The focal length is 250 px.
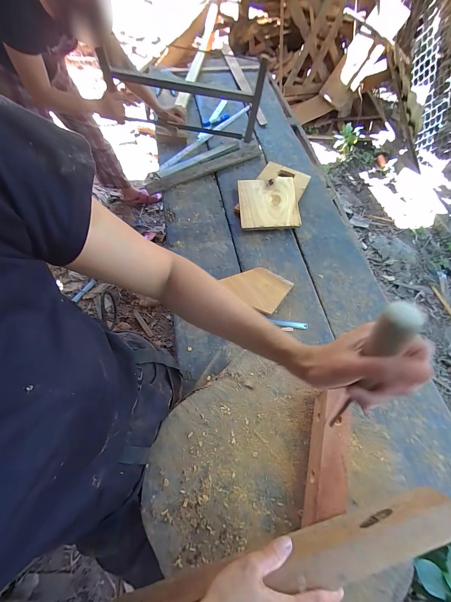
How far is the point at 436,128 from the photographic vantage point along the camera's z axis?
5.969ft

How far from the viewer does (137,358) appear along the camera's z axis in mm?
380

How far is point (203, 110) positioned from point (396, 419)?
4.679ft

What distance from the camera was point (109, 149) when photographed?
141.5cm

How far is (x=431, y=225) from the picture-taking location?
1657 millimetres

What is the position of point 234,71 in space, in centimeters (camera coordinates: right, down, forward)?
(4.6, -112.2, 122.7)

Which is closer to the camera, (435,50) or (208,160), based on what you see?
(208,160)

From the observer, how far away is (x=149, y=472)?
395 millimetres

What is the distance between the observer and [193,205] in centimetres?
93.3

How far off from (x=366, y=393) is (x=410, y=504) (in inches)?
8.78

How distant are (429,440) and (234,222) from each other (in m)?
0.84

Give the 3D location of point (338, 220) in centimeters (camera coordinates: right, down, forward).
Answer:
(41.9, -29.6, 92.5)

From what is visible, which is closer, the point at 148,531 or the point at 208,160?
the point at 148,531

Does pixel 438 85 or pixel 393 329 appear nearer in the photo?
pixel 393 329

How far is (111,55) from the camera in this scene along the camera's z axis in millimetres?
934

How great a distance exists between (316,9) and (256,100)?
4.130 feet

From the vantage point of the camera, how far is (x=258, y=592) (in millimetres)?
249

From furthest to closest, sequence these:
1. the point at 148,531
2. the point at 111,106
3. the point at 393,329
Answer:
1. the point at 111,106
2. the point at 148,531
3. the point at 393,329

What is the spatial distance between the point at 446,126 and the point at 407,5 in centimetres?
85.2

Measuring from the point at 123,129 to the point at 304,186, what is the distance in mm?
1682

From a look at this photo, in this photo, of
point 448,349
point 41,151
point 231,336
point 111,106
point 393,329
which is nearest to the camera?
point 41,151

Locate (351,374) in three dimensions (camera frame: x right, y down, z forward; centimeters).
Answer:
(11.0, 6.4, 21.8)

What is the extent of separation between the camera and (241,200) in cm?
91.3
